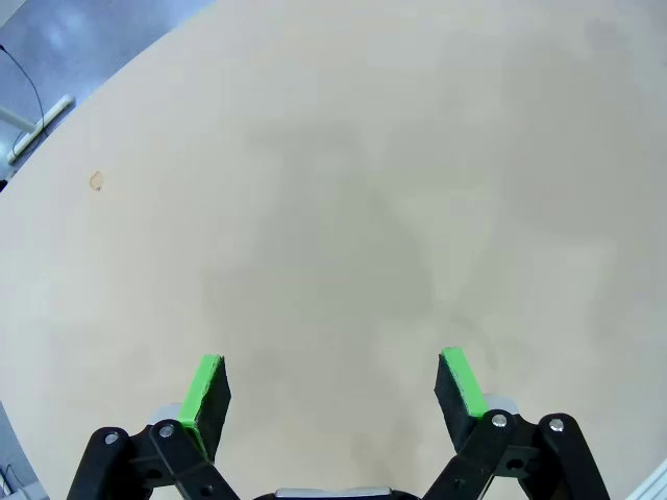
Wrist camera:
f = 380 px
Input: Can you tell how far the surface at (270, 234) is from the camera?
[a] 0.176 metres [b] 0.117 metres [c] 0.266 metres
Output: c
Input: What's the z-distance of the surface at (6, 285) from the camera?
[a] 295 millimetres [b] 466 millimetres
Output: a
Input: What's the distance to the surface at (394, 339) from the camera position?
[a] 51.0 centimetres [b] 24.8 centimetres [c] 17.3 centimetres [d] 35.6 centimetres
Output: b
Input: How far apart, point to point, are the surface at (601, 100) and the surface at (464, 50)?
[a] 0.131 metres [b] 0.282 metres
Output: a
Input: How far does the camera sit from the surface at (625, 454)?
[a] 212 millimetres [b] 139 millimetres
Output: a
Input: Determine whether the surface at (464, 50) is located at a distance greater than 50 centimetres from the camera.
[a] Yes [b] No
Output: b
